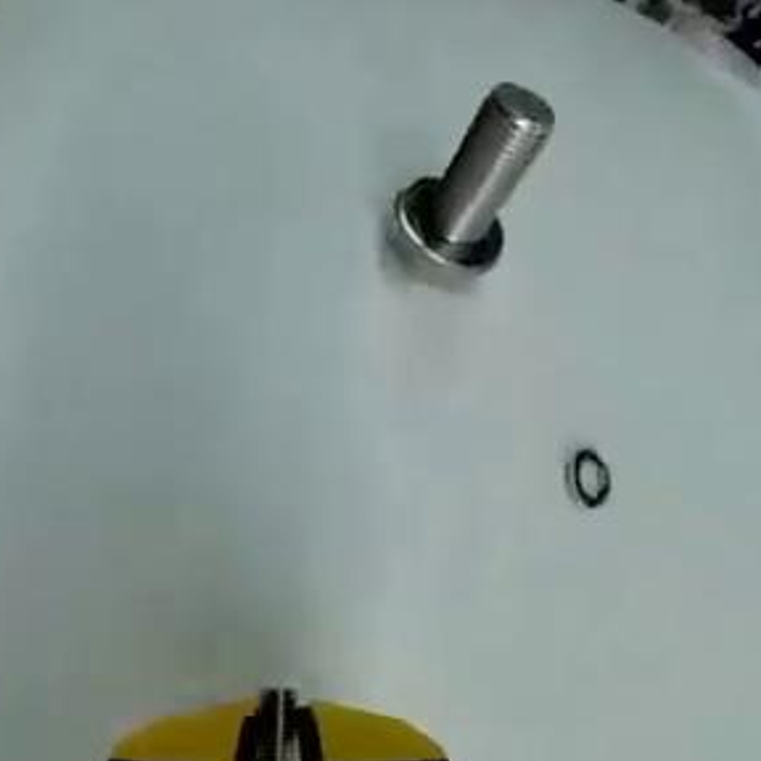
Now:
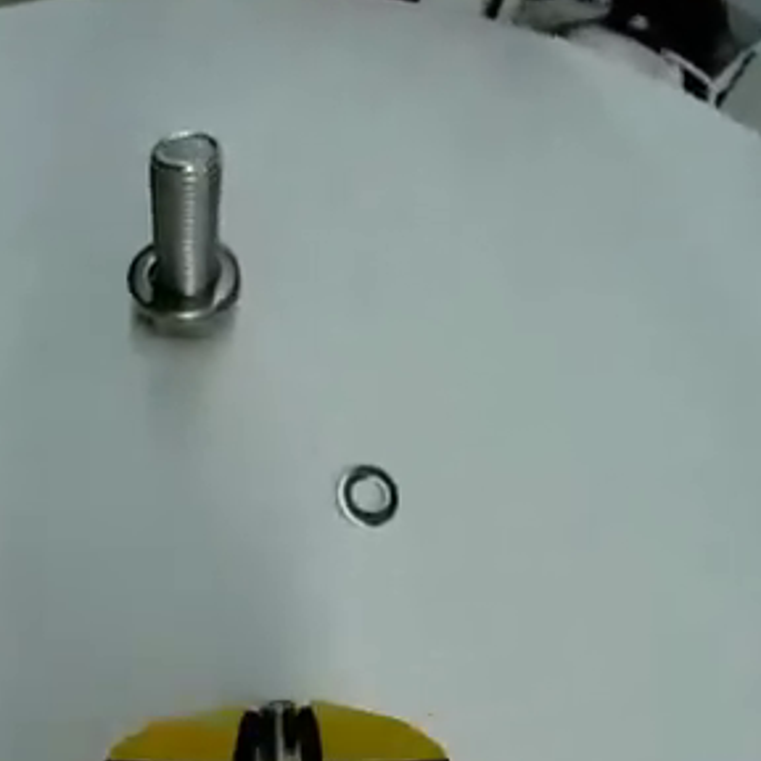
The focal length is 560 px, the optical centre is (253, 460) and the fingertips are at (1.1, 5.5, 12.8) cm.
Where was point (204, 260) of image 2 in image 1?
[487, 210]
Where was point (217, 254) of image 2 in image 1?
[486, 208]
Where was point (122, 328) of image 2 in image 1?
[362, 261]
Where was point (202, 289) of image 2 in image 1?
[474, 238]
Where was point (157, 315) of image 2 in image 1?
[419, 256]
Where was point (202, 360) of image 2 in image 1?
[448, 310]
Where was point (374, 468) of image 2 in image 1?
[589, 451]
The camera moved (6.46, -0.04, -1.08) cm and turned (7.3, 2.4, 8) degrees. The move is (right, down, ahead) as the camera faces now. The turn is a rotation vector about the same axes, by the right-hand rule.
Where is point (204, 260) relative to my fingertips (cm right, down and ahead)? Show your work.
Match in image 1: (487, 210)
Lens distortion: too large to triangulate
Estimated depth ≈ 15.9 cm
Right of the camera ≈ -1.5 cm
Down from the camera ≈ -6.0 cm
Offset = (right, down, depth) - fingertips = (-1.5, -6.0, 15.9) - (1.1, 5.5, 12.8) = (-2.6, -11.5, 3.1) cm
Is that point where the fingertips would close? no
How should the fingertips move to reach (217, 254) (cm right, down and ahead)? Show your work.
Match in image 1: (486, 208)
Lens distortion: too large to triangulate
Estimated depth ≈ 16.8 cm
Right of the camera ≈ -1.1 cm
Down from the camera ≈ -6.5 cm
Offset = (right, down, depth) - fingertips = (-1.1, -6.5, 16.8) - (1.1, 5.5, 12.8) = (-2.2, -12.0, 4.0) cm
Is that point where the fingertips would close? no
